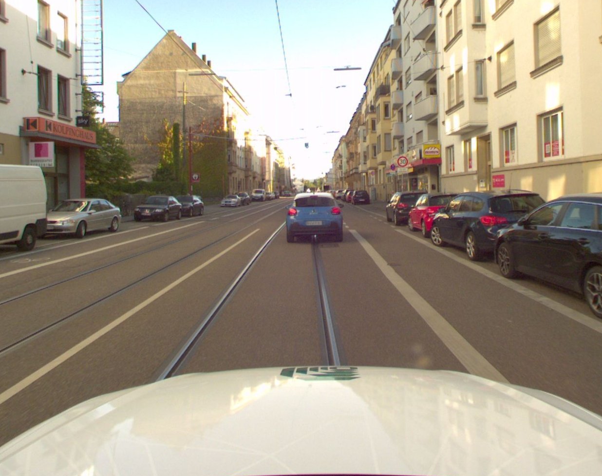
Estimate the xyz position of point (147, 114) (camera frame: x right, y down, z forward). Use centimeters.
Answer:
(-2097, -1690, 6418)

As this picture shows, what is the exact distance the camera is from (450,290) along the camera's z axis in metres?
7.14

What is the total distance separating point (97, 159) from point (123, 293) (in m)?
25.3

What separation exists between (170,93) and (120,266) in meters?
58.9

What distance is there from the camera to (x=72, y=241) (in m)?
16.1

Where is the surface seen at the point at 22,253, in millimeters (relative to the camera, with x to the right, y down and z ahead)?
(-7687, 360, 13415)

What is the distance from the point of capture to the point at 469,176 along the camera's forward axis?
75.4 feet

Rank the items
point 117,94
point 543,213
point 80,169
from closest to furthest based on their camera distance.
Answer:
point 543,213 < point 80,169 < point 117,94

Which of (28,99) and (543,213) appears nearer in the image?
(543,213)

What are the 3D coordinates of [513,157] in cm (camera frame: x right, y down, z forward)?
(845, -319, 1829)

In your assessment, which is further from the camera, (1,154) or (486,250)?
(1,154)

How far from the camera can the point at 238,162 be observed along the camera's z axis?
249 feet

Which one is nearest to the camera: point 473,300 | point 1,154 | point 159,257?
point 473,300

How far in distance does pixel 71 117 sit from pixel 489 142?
20598mm

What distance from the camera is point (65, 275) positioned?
30.8 feet

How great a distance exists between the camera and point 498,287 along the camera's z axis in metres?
7.40

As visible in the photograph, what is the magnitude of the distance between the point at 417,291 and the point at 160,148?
62.3m

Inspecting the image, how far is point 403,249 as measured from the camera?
12237 mm

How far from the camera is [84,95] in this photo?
2927 centimetres

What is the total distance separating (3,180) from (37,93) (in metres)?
10.3

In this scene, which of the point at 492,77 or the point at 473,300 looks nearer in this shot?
the point at 473,300

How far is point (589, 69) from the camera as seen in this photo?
12.4 meters

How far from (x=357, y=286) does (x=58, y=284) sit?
5.05 m
